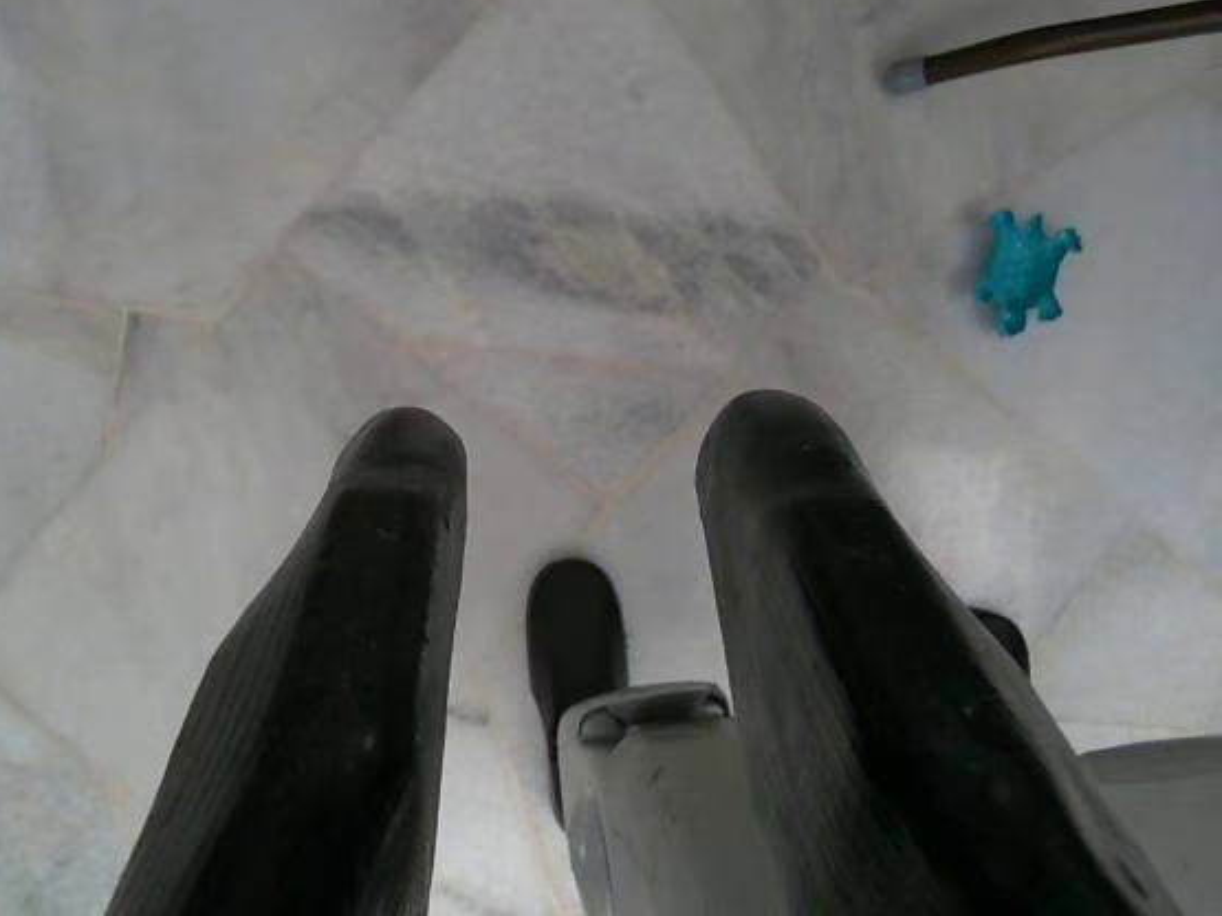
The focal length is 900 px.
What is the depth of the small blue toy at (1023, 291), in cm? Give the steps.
True span ≈ 9.1 cm
Edges: (1014, 336), (1039, 217)
Span in pixels = √((1039 - 1014)² + (336 - 217)²) = 122 px
Depth = focal length · true span / span in pixels = 900 · 9.1 / 122 = 67.1 cm
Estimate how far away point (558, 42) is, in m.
0.68
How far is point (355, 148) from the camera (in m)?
0.68
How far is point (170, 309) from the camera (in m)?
0.67
